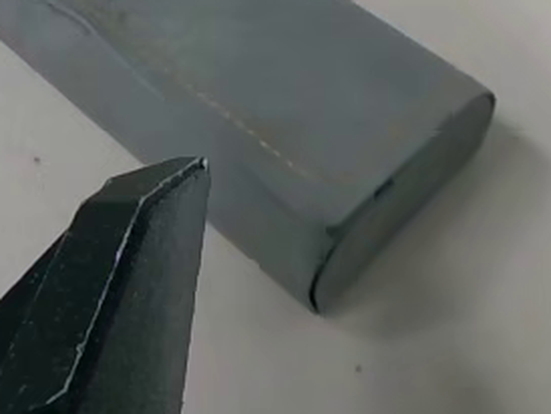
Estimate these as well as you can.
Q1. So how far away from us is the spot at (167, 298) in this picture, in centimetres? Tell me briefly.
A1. The spot at (167, 298) has a depth from the camera of 8.4 cm.

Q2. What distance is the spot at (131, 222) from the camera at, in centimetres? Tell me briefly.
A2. The spot at (131, 222) sits 7.5 cm from the camera.

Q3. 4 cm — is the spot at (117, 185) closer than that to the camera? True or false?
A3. False.

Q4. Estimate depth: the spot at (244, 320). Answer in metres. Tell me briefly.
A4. The z-distance from the camera to the spot at (244, 320) is 0.104 m.

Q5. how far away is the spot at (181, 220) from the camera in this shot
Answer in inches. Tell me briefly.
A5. Relative to the camera, the spot at (181, 220) sits at a depth of 3.7 in.

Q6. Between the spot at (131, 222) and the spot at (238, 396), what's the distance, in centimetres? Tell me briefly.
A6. The real-world distance between the spot at (131, 222) and the spot at (238, 396) is approximately 2.9 cm.

